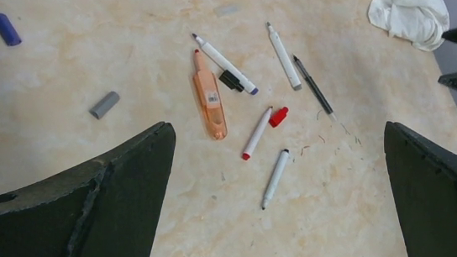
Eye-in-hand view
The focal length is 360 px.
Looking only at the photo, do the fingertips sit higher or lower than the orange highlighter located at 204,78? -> The fingertips are lower in the photo.
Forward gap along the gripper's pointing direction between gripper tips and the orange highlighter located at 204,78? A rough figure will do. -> Roughly 21 centimetres ahead of the tips.
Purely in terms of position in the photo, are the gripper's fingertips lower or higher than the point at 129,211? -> The gripper's fingertips are higher in the photo.
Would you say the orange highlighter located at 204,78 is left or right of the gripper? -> Left, that's it.
